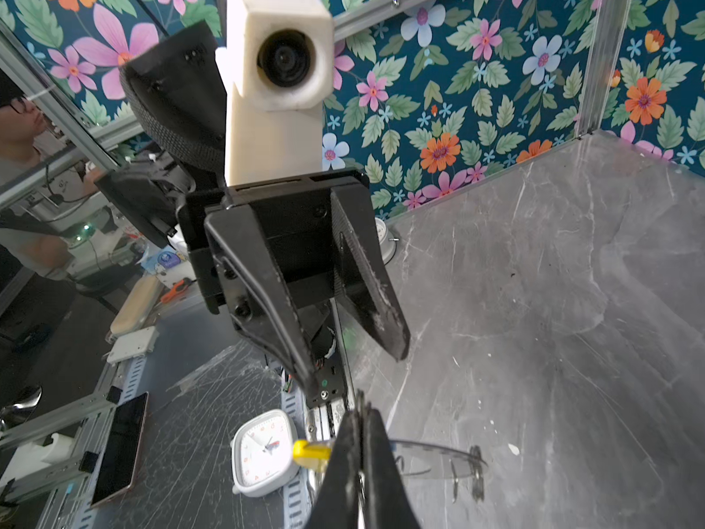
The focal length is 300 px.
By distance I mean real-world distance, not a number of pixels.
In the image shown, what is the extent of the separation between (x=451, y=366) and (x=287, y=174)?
16.21 inches

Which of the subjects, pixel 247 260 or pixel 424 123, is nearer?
pixel 247 260

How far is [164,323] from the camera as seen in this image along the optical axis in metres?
0.752

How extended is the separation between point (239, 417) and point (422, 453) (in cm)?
31.4

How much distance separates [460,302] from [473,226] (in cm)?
18.1

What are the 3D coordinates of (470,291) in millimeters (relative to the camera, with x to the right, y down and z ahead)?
(216, 45, 538)

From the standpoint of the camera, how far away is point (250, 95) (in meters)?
0.105

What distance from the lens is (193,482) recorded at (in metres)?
0.487

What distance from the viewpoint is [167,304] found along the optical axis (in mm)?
799

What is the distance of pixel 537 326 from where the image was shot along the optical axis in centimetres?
45.9

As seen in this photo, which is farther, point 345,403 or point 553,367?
point 345,403

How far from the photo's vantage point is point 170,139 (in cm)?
18.0

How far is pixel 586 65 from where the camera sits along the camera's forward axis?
2.139 feet

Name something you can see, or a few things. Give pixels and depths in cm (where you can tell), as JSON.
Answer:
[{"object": "hoop", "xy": [433, 451]}, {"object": "square white clock", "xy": [265, 453], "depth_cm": 44.0}]

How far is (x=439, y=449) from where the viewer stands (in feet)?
1.336

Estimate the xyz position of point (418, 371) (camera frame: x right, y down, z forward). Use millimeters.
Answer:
(107, 161, 480)

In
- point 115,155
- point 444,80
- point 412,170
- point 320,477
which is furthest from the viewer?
point 412,170

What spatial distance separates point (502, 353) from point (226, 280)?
17.25 inches
